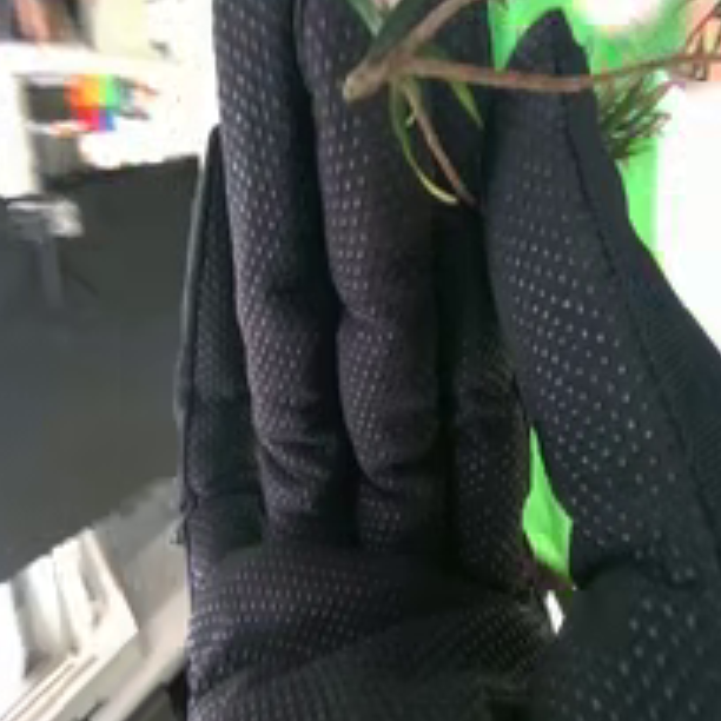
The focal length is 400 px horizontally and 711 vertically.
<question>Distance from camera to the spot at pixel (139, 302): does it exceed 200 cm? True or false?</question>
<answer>false</answer>
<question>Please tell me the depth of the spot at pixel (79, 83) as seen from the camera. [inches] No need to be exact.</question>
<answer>23 in</answer>
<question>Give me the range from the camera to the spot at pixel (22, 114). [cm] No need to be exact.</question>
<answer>54 cm</answer>
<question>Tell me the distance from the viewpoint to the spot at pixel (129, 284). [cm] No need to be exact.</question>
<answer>71 cm</answer>
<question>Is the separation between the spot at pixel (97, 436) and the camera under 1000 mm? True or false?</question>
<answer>true</answer>
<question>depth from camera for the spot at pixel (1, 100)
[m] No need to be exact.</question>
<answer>0.52 m</answer>
